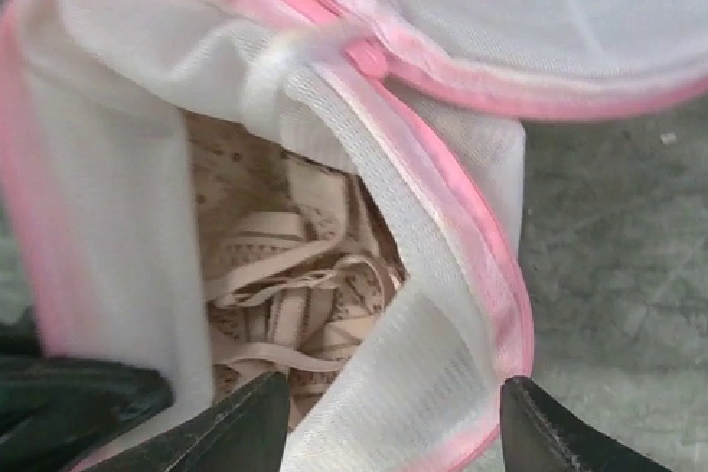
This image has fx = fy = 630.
**Question:** Is 170 mm more than the distance from the fingertips to the lid near 531,42? Yes or no?
**Answer:** Yes

**Question:** Robot, is the laundry bag near 251,179 under 60 mm from your finger tips? Yes or no?
**Answer:** No

